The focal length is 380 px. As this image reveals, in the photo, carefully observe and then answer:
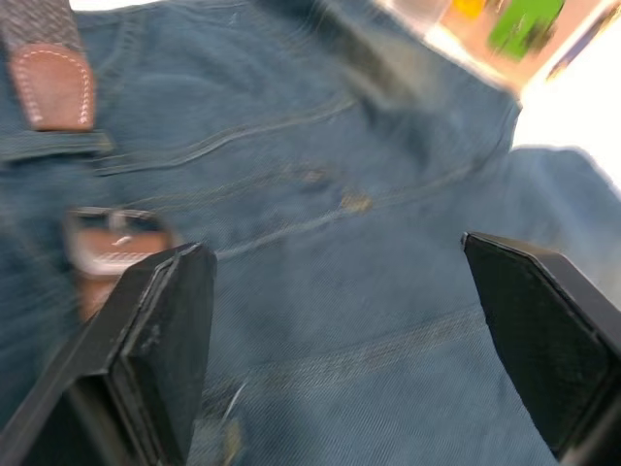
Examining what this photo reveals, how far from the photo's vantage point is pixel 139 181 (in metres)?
0.193

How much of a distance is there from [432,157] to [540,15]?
0.854ft

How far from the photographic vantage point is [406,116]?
29.4cm

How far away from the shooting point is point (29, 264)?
151 mm

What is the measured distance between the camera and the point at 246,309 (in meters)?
0.169

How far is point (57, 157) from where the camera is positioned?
179 mm

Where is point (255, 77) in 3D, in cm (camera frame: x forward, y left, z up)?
(28.4, 3.9, 11.4)

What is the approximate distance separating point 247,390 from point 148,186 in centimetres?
11.2

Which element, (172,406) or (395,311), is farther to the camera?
(395,311)

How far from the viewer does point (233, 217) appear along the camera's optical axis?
197 millimetres

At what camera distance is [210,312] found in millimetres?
96

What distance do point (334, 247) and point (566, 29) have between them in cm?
38.1

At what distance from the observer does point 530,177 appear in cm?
29.2

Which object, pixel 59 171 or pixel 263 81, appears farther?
pixel 263 81

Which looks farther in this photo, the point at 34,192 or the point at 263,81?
the point at 263,81

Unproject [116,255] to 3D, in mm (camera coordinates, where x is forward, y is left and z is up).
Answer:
(142, 72, -10)

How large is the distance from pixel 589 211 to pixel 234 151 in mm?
272

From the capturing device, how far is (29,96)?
18.0 centimetres

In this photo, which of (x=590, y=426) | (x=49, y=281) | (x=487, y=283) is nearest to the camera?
(x=590, y=426)

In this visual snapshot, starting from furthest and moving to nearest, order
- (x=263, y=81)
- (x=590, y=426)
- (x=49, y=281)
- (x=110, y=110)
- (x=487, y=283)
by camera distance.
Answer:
(x=263, y=81) → (x=110, y=110) → (x=49, y=281) → (x=487, y=283) → (x=590, y=426)

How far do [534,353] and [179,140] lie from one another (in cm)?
20.2

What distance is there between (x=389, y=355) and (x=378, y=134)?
0.569 ft

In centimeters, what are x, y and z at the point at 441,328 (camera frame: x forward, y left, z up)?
(18.2, -6.4, -4.8)
